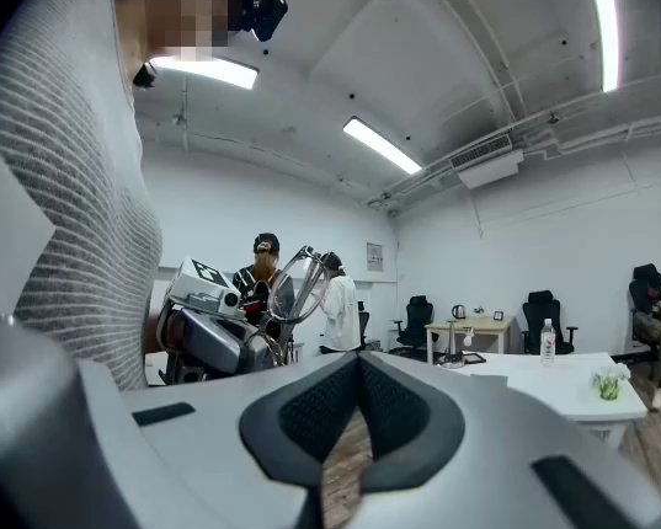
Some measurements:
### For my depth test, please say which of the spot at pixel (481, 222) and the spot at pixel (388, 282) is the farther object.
The spot at pixel (388, 282) is further.

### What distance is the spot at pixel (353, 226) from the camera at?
About 3.37 metres from the camera.

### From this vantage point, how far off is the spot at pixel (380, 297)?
I'd estimate 3.55 metres.

